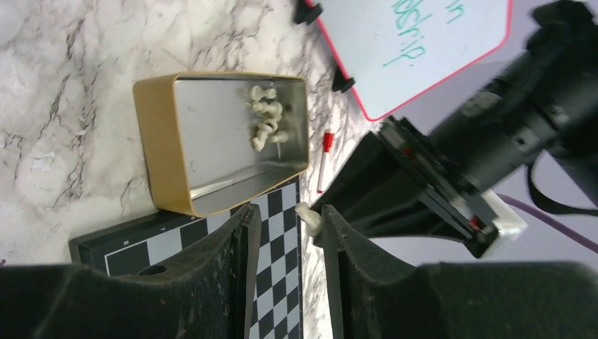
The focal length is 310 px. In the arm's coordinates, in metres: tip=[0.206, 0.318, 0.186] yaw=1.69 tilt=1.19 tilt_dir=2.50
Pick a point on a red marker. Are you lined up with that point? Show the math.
Red marker: at (326, 144)
Going straight down, the gripper lands at: (106, 183)
Gap right in the image: about 0.354 m
Gap up in the image: about 0.015 m
Image right, in the arm's axes = (cos(yaw), sin(yaw)) = (cos(1.69), sin(1.69)) = (-0.119, 0.993)
Image up, in the arm's axes = (-sin(yaw), cos(yaw)) = (-0.993, -0.119)
Move = gap right * image right + gap up * image up = 0.354 * (-0.119, 0.993) + 0.015 * (-0.993, -0.119) = (-0.057, 0.350) m
Goal = tip + move = (0.206, 0.318) + (-0.057, 0.350) = (0.149, 0.668) m
Length of the move = sqrt((-0.057)^2 + 0.350^2) = 0.355 m
Lined up (within 0.02 m)? 0.355 >= 0.02, so no
